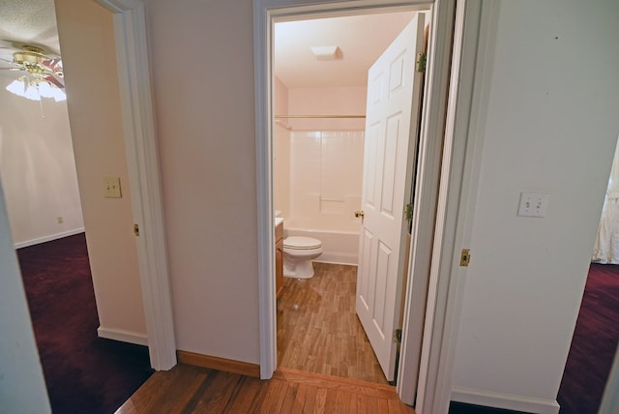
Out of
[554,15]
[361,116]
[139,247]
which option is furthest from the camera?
[361,116]

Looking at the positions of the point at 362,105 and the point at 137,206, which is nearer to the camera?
the point at 137,206

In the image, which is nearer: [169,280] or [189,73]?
[189,73]

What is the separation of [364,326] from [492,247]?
3.72 feet

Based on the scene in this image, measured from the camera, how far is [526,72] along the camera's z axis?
41.0 inches

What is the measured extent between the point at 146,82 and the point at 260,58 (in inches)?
23.8

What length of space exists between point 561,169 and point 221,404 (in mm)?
2004

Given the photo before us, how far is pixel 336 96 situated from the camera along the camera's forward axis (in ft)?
11.5

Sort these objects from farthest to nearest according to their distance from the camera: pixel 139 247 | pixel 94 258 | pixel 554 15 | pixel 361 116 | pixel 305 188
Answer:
pixel 305 188 → pixel 361 116 → pixel 94 258 → pixel 139 247 → pixel 554 15

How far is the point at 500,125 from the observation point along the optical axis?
108 centimetres

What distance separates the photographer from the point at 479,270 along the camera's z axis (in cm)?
119

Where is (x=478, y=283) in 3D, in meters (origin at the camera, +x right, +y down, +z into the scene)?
(0.83, 0.38, 1.21)

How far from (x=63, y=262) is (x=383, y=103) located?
13.1 ft

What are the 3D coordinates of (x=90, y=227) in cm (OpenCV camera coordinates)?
(-143, 14, 160)

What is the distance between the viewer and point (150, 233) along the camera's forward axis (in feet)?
4.39

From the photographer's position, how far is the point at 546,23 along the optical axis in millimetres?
1006

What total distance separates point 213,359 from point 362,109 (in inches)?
132

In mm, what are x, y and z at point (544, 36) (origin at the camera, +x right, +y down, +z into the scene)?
(974, -709, 1014)

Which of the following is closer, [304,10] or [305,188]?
[304,10]

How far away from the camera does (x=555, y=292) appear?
45.8 inches

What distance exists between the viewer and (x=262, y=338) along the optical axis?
1.40 metres

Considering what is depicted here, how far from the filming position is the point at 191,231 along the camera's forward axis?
1.39 meters

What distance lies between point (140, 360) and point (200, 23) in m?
2.01
